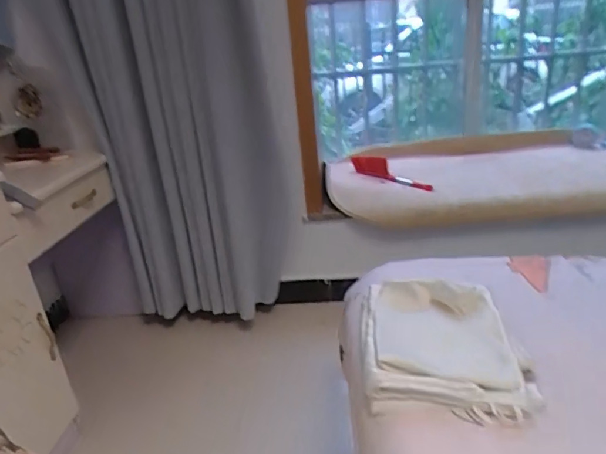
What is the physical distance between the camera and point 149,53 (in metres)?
1.077

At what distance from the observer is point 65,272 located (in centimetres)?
162.9

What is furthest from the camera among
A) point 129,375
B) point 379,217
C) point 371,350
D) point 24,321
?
point 129,375

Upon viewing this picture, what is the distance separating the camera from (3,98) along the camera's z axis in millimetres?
1179

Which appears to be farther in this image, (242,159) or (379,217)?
(379,217)

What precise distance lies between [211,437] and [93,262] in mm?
716

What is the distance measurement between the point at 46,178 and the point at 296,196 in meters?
0.687

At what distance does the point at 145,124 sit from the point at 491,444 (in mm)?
1038

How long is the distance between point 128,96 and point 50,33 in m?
0.211

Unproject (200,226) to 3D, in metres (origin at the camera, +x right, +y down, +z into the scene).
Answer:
(-0.314, -0.001, 1.423)

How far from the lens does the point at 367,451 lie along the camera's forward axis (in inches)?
24.50

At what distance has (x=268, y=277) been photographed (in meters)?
1.531

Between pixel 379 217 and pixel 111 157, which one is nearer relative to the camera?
pixel 111 157

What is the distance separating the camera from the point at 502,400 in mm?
614

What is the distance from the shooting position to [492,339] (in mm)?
662

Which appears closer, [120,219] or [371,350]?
[371,350]

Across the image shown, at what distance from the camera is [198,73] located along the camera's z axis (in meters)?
1.096

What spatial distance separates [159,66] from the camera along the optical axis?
3.602 feet

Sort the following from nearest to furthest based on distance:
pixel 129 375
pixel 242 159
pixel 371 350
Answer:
1. pixel 371 350
2. pixel 242 159
3. pixel 129 375

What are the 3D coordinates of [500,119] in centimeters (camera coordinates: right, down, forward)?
(81.3, -44.3, 191.3)

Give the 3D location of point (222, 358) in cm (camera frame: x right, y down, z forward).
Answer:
(-28.0, 46.0, 162.3)

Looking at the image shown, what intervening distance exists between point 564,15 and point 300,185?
1.201 metres

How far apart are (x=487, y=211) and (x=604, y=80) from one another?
2.795 ft
